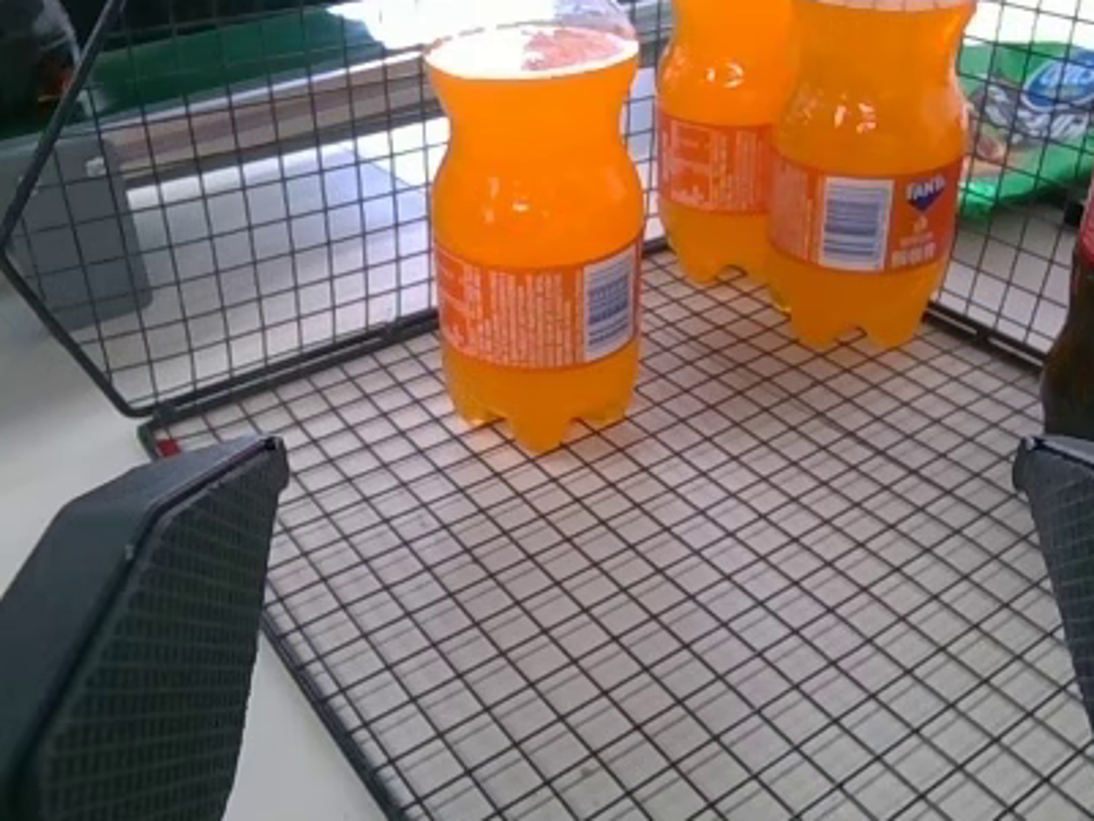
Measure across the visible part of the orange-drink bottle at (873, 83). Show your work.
True span ≈ 5.0 cm
Edge pixels: (799, 77), (960, 91)
Span in the image = sqrt((960 - 799)^2 + (91 - 77)^2) = 162 px
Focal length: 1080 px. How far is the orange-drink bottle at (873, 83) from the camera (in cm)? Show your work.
Depth = focal length * true span / span in the image = 1080 * 5.0 / 162 = 33.3 cm
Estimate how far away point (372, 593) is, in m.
0.289
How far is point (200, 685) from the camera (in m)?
0.078
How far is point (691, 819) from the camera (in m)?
0.229
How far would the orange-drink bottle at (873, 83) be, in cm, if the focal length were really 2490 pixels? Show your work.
Depth = focal length * true span / span in the image = 2490 * 5.0 / 162 = 76.9 cm
